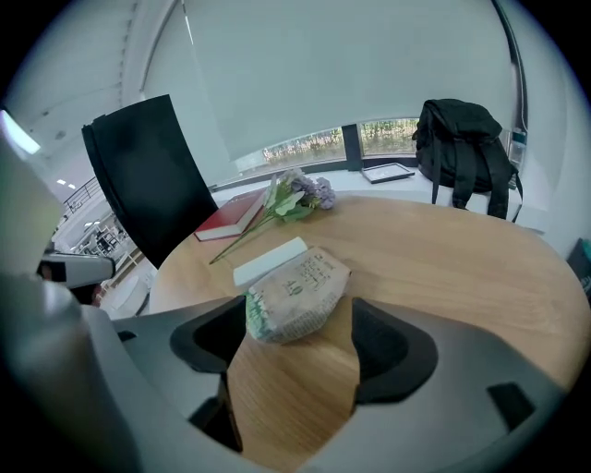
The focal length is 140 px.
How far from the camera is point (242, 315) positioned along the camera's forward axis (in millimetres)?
77

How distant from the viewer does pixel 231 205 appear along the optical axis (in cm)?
43.9

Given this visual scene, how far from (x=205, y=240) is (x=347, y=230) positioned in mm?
369

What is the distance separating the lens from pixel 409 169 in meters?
0.477

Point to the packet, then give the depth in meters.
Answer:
(296, 294), 0.124 meters

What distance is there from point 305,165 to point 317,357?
0.929 meters

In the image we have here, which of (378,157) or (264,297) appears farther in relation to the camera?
(378,157)

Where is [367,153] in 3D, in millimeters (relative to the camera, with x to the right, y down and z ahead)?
(397, -430, 653)

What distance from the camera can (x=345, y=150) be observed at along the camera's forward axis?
627 millimetres

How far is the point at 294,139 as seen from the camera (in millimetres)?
662

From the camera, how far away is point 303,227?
273 mm

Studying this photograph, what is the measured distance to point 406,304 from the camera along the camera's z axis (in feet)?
0.362

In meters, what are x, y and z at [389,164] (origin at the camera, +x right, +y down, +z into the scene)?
(0.455, -0.328, 0.563)

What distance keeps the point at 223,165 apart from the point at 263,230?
102.4 cm

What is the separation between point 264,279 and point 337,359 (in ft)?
0.348

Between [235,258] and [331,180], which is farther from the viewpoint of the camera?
[331,180]

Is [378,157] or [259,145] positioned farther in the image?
[259,145]

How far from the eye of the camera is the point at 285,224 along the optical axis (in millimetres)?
304

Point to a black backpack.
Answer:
[461,149]

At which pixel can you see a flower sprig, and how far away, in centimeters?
[298,195], 25.9 centimeters
